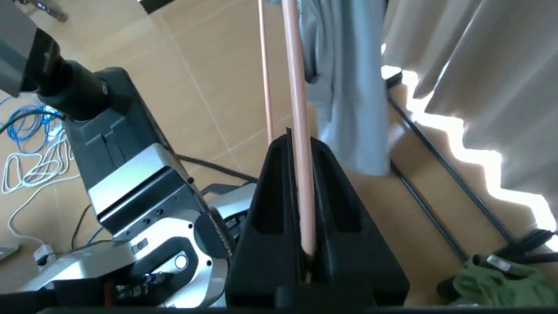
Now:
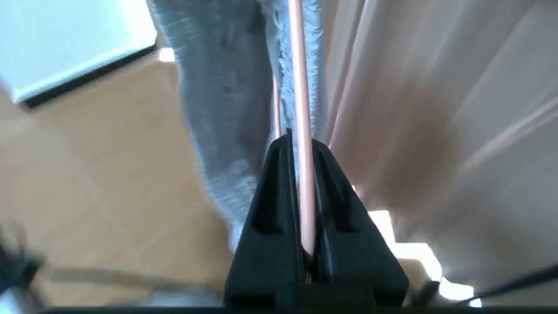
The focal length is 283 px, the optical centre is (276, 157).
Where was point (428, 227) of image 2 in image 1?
[553, 176]
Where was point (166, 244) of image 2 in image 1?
[258, 146]
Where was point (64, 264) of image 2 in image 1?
[176, 149]
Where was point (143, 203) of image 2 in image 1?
[241, 107]
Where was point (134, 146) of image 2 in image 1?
[236, 51]
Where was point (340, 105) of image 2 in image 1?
[477, 11]
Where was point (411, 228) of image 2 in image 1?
[527, 175]
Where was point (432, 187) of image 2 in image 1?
out of view
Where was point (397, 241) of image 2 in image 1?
[503, 185]
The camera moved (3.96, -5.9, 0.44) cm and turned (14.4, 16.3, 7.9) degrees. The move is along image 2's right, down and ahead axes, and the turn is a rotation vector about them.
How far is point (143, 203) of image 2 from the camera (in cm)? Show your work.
Same point in image 1: (241, 107)
Lens distortion: small
Corrected for the turn = (241, 107) rotated by (-14.4, -16.3, -7.9) degrees = (152, 189)
Shift in y = 189 − 203 = -14 px
Pixels from centre = 189 − 157 = 32 px
Depth = (focal length × move down − pixels from centre × move ahead) ÷ shift = (283 × (-5.9) − 32 × 0.44) ÷ (-14) = (-1669.7 − 14.08) ÷ (-14) = -1683.78 ÷ (-14) = 120.3 cm
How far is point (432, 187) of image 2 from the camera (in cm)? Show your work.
Same point in image 1: out of view, so can't triangulate
Depth ≈ 87.7 cm
